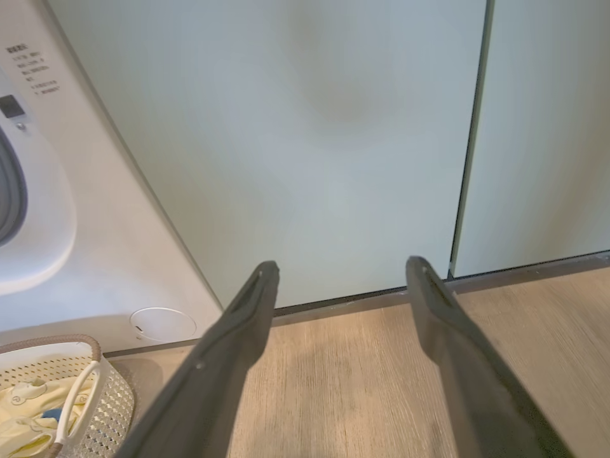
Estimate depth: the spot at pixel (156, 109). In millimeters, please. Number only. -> 358
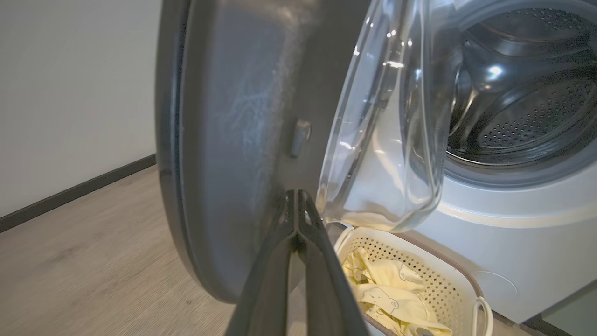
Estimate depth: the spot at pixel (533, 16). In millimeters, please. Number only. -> 320
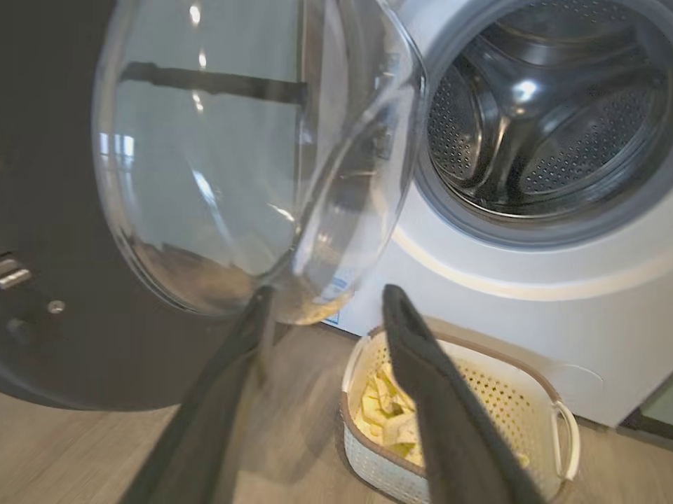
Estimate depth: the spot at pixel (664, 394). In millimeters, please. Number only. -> 535
